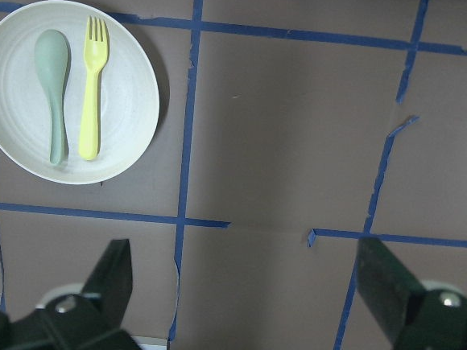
Question: If the arm jogs its gripper a bit to the left in the camera image, does that move it away from or toward the spoon at (51, 50)?
Answer: toward

Question: A puck slides from the plate at (11, 100) horizontally toward the right border of the image. Will it go over the image's central vertical line?
Answer: yes

